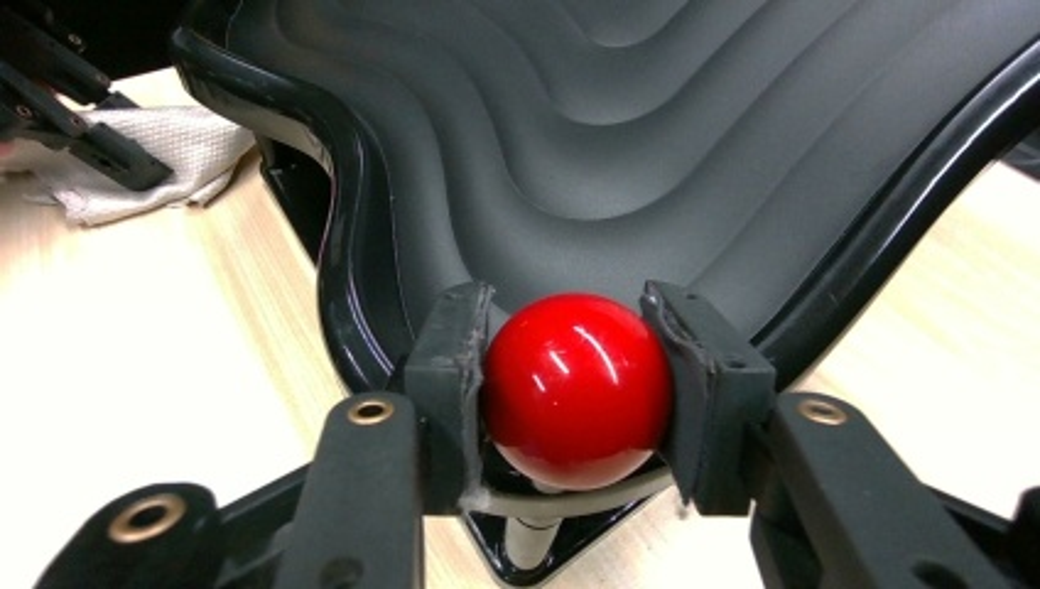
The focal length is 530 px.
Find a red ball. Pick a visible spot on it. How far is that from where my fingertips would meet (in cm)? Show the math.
Where the fingertips would meet: pixel (561, 335), depth ≈ 11.2 cm
Red ball: pixel (575, 398), depth ≈ 8.1 cm
Ahead = object depth - fingertip depth = 8.1 - 11.2 = -3.1 cm
Right of the fingertips ≈ 0.0 cm
Down from the fingertips ≈ 0.7 cm
Distance = √(ahead² + right² + down²) = √((-3.1)² + 0.0² + 0.7²) = 3.2 cm
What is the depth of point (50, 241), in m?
0.29
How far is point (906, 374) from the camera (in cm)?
26.3
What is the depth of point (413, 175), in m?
0.17
